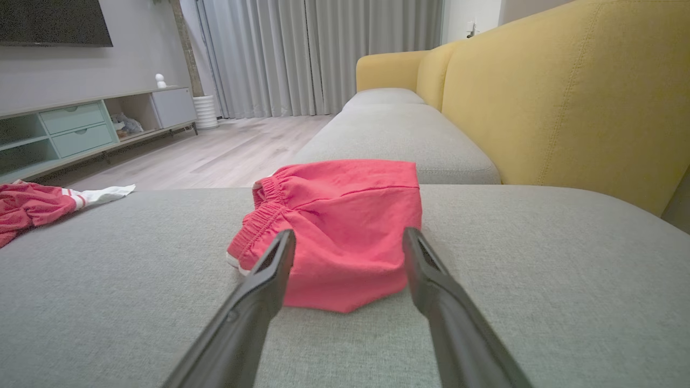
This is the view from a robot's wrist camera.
Please tell me the depth of the point at (301, 359) as seen from the camera.
A. 0.18 m
B. 0.12 m
A.
From the camera's point of view, is the point at (357, 284) or the point at (186, 110) farther away?
A. the point at (186, 110)
B. the point at (357, 284)
A.
Which sits in front relative to the camera, the point at (624, 84) or the point at (212, 256)?
A. the point at (212, 256)
B. the point at (624, 84)
A.
Determine the distance from the point at (212, 256) to the point at (451, 328).
A. 0.27 m
B. 0.13 m
A.
Could you tell me how far apart the point at (297, 48) and the point at (357, 284) really are?
A. 6.10 m
B. 2.41 m
C. 9.71 m
D. 3.83 m
D.
